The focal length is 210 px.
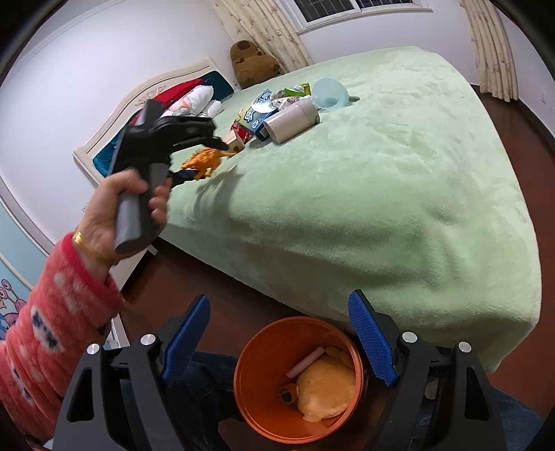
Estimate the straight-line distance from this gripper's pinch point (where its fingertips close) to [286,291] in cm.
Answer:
20.9

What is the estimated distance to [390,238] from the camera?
0.154 meters

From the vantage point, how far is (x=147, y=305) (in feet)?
3.776

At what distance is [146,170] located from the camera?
0.193 m

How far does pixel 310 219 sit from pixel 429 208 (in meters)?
0.106

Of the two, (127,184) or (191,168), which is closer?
(127,184)

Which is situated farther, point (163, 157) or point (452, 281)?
point (163, 157)

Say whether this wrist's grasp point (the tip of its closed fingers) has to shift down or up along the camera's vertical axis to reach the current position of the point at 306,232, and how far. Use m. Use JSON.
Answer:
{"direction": "up", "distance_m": 0.045}

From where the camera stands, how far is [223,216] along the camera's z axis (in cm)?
28.7

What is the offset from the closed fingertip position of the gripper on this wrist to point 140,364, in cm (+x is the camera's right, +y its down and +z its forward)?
(-5.2, 0.9, -7.3)

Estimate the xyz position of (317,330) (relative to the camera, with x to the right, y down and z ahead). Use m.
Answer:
(0.076, 0.178, 0.396)

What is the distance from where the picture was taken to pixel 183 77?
60.59 inches

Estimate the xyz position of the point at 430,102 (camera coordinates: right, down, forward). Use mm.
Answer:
(235, -217, 216)

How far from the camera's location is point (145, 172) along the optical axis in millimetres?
191

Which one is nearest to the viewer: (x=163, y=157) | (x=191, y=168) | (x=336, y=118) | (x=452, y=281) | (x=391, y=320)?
(x=391, y=320)

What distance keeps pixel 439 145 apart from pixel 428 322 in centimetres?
17.9

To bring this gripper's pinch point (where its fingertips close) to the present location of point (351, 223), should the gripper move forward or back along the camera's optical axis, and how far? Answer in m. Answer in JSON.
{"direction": "forward", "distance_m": 0.041}

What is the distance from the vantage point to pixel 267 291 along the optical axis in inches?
16.62

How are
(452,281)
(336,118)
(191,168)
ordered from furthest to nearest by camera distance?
(191,168) → (336,118) → (452,281)

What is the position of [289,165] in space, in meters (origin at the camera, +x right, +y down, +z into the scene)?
(0.011, -0.089, 0.240)

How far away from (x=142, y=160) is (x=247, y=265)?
24.1 centimetres

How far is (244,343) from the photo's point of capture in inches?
27.82

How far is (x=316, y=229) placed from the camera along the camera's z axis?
193 millimetres

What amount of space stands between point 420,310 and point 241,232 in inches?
8.93

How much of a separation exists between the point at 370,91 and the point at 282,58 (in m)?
2.359

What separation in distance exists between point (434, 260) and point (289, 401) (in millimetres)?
472
